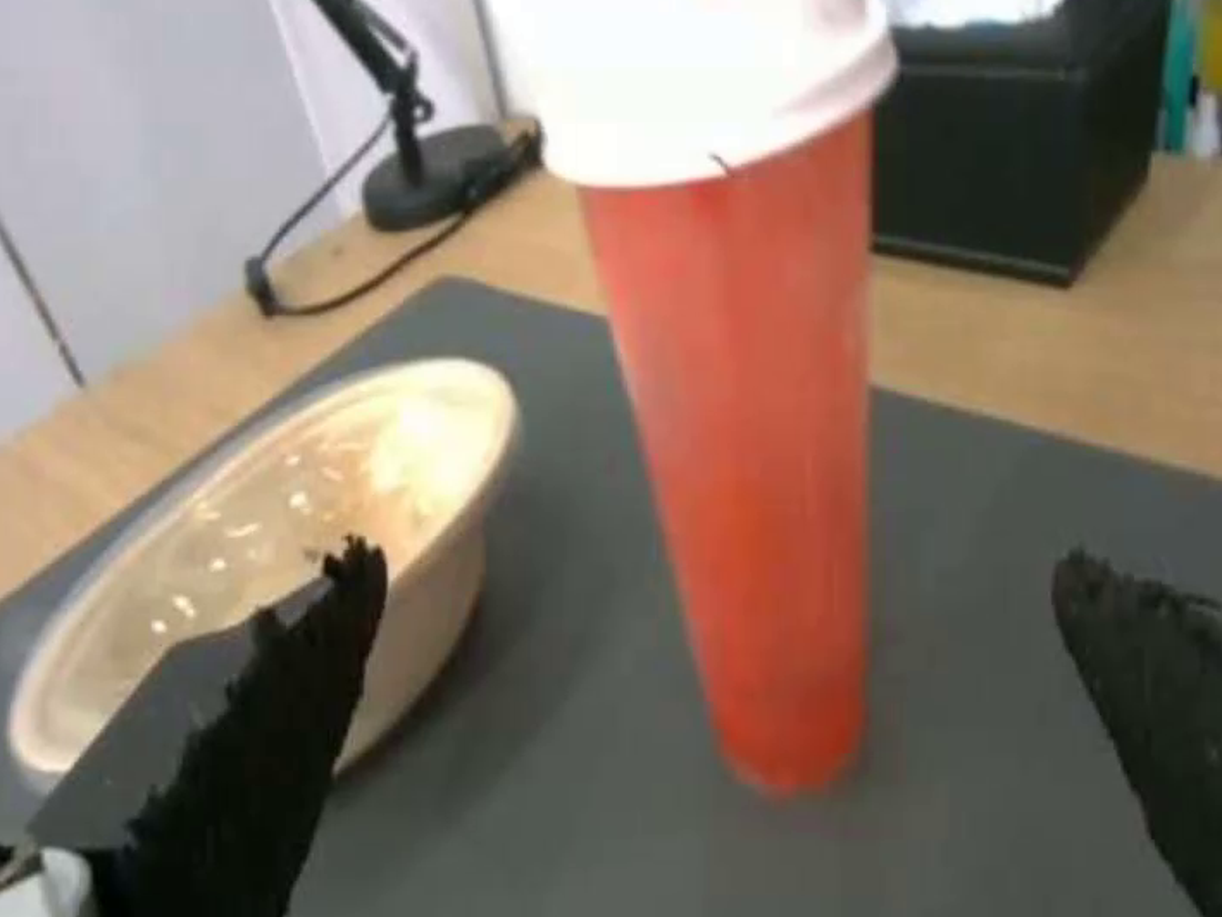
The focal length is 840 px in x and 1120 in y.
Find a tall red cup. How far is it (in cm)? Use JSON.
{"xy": [736, 273], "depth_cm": 19.2}
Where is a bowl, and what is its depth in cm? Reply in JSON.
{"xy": [392, 459], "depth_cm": 39.8}
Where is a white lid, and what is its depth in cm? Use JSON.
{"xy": [678, 80], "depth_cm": 17.5}
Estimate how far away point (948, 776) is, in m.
0.283
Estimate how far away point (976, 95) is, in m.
0.449
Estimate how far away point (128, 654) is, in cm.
33.2
